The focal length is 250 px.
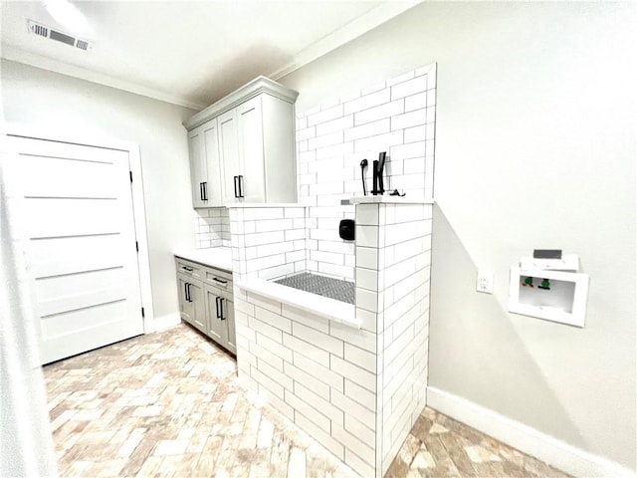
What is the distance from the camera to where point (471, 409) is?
149 centimetres

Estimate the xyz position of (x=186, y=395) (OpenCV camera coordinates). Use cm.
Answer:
(-94, 112, 180)

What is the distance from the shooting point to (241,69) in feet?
7.29

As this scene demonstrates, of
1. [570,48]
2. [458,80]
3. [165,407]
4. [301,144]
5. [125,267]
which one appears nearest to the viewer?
[570,48]

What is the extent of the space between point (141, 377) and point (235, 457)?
1163 millimetres

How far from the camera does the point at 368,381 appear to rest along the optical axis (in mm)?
1136

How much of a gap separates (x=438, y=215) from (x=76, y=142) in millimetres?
3012

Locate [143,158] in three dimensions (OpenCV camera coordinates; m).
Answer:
(-1.80, -0.83, 2.61)

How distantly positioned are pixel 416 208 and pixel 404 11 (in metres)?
1.21

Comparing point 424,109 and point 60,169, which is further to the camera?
point 60,169

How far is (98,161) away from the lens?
234 cm

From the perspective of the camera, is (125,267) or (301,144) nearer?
(301,144)

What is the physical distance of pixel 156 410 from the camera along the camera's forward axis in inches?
65.9

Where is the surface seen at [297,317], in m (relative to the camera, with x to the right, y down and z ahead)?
(-0.12, 0.43, 1.40)

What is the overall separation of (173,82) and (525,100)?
281cm

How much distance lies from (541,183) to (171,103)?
3295mm

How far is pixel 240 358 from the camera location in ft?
6.13

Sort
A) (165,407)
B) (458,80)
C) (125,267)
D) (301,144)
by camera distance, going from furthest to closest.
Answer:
(125,267) → (301,144) → (165,407) → (458,80)

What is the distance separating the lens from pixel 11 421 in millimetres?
577

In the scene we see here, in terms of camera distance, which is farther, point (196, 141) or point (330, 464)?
point (196, 141)

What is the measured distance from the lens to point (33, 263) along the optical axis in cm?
208

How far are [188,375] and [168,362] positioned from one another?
1.06ft

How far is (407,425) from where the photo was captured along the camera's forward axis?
1436 millimetres
